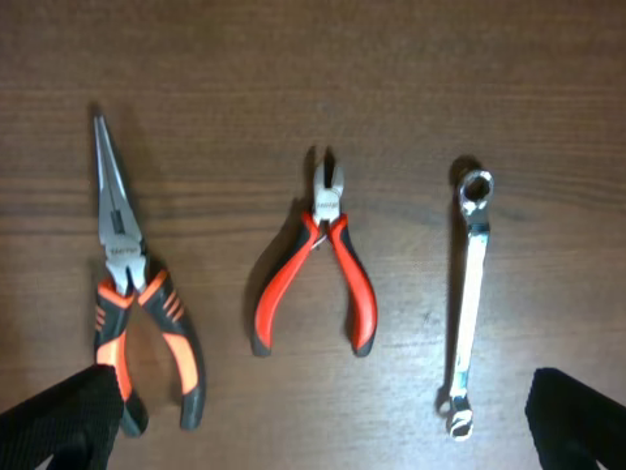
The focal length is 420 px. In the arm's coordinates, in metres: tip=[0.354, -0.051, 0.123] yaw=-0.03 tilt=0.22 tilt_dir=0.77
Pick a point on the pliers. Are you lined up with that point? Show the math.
Pliers: pixel (132, 281)
Going straight down, the gripper lands at: (285, 232)
Offset right in the image ≈ -0.075 m
Offset up in the image ≈ -0.018 m
Image right, in the arm's axes = (cos(yaw), sin(yaw)) = (cos(-0.03), sin(-0.03)) = (1.000, -0.030)
Image up, in the arm's axes = (-sin(yaw), cos(yaw)) = (0.030, 1.000)
Move = offset right · image right + offset up · image up = -0.075 · (1.000, -0.030) + (-0.018) · (0.030, 1.000) = (-0.076, -0.016) m
New position = tip + move = (0.354, -0.051) + (-0.076, -0.016) = (0.278, -0.067) m
Distance to move = √((-0.076)² + (-0.016)²) = 0.078 m
Lined up (within 0.02 m)? 0.078 ≥ 0.02, so no
